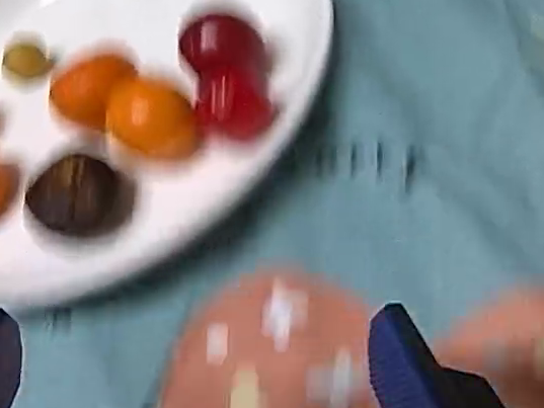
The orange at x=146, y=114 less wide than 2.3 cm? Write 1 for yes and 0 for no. 0
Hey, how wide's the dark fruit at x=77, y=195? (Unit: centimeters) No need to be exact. 4 cm
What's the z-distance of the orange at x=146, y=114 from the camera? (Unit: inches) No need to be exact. 10 in
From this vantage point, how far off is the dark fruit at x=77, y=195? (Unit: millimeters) 244 mm
